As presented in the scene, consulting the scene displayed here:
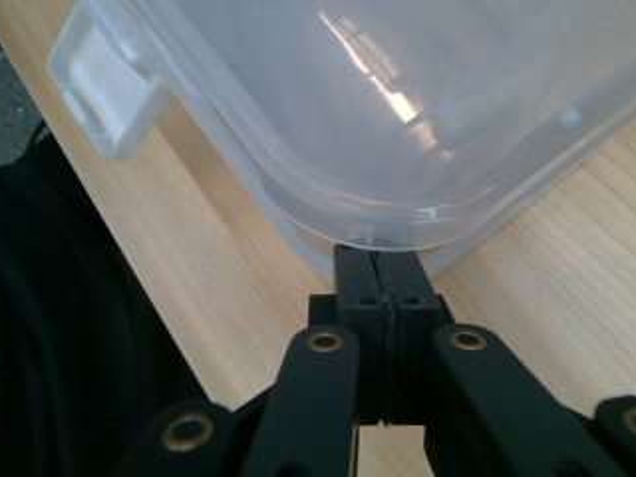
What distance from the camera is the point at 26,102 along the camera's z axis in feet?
3.659

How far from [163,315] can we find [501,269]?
0.182 meters

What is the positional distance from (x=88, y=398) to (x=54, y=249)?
103 millimetres

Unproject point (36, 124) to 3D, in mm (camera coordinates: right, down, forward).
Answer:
(-698, -284, 1096)

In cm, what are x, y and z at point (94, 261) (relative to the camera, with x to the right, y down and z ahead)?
(-15.4, 1.6, 30.3)

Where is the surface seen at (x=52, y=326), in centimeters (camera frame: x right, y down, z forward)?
(-15.5, 5.2, 25.8)

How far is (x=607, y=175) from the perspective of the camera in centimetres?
22.4

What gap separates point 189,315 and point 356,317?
0.178 metres

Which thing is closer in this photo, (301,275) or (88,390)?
(301,275)

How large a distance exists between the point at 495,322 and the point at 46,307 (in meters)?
0.255

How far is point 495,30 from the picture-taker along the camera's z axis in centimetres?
24.9

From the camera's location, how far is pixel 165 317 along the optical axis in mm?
239

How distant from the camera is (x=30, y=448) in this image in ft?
0.743

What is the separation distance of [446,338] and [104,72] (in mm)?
201

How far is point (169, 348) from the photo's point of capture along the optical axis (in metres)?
0.295

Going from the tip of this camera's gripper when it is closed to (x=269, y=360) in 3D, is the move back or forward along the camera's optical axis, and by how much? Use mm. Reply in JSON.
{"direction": "forward", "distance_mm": 113}

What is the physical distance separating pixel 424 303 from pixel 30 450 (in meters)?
0.242

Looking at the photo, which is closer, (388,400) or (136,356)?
(388,400)

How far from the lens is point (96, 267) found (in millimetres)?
301

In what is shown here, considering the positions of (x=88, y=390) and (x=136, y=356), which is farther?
(x=136, y=356)

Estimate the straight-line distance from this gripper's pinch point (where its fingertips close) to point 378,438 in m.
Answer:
0.132

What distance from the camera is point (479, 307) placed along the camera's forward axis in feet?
0.708

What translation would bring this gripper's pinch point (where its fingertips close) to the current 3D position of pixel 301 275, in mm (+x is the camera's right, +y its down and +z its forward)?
(-22, 13, 122)

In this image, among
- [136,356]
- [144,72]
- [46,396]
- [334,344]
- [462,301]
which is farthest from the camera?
[136,356]

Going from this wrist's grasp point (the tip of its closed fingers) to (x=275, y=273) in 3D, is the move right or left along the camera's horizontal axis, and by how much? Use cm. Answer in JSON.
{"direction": "left", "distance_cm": 3.6}

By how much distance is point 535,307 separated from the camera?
0.212 meters

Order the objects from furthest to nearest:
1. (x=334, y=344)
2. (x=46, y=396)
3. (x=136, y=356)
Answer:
(x=136, y=356) > (x=46, y=396) > (x=334, y=344)
